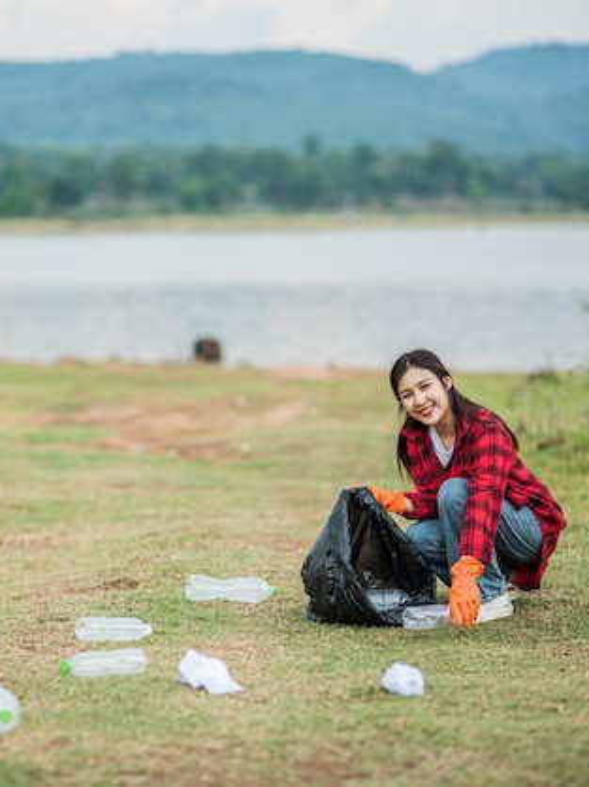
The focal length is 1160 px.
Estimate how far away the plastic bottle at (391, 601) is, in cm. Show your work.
Opposite edges: (367, 598), (411, 598)
Real size ≈ 24.6 cm
Size in the image = 411 - 367 = 44 px
Depth = focal length * real size / size in the image = 1160 * 24.6 / 44 = 648.5 cm
